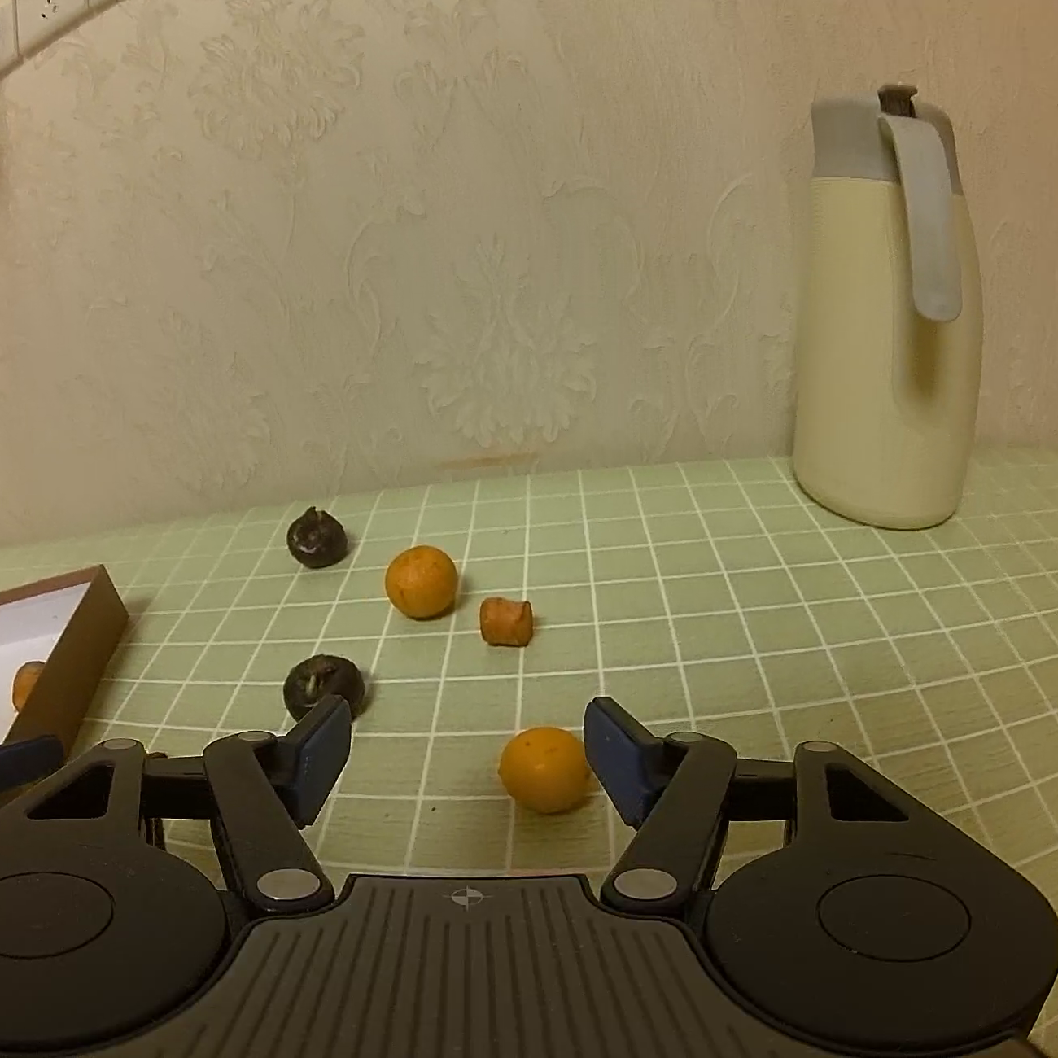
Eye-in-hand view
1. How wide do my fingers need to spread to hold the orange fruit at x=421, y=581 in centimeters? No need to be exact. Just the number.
4
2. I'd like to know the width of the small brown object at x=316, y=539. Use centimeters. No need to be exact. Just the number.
4
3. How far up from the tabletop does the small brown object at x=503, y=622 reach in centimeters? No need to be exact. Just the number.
2
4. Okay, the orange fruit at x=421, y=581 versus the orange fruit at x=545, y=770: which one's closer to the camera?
orange fruit at x=545, y=770
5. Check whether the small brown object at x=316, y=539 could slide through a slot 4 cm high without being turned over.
yes
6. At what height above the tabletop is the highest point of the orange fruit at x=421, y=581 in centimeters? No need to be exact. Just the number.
3
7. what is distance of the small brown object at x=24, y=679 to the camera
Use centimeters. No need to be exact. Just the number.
29
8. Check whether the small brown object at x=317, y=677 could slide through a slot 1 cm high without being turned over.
no
